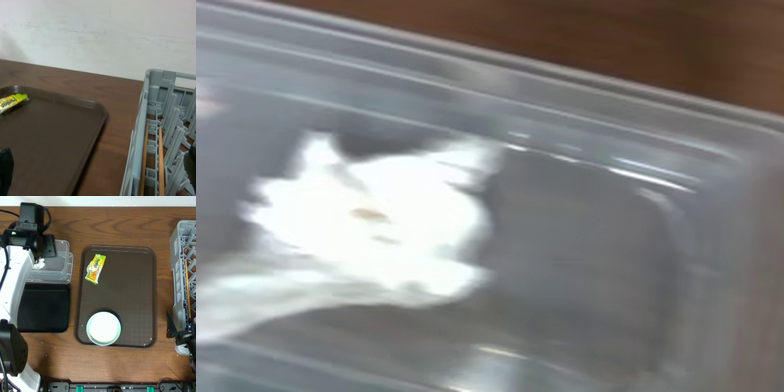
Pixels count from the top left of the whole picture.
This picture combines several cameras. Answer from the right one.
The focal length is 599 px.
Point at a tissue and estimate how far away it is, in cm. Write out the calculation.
Position in the image: (352, 232)
Endpoints: (319, 134), (348, 306)
Apparent size = sqrt((348 - 319)**2 + (306 - 134)**2) = 174 px
Actual size ~ 7.9 cm
Depth = focal length * actual size / apparent size = 599 * 7.9 / 174 = 27.2 cm
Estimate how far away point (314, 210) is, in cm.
26.9
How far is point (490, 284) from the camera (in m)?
0.264
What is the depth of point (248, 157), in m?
0.274
